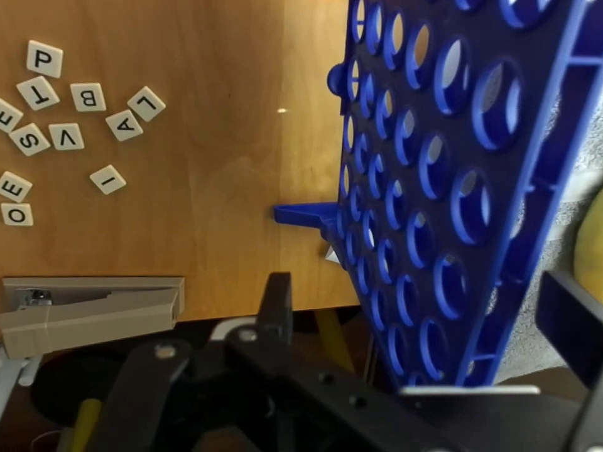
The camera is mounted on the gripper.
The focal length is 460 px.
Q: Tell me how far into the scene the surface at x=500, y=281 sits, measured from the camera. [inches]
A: ~6.0 inches
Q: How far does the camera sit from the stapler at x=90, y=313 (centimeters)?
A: ~37.7 centimeters
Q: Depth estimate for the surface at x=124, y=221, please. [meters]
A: ~0.385 meters
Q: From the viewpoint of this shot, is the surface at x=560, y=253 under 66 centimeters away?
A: yep
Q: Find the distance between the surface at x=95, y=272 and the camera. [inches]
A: ~16.0 inches
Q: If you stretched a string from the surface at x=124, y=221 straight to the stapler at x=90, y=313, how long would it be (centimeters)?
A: ~7.7 centimeters
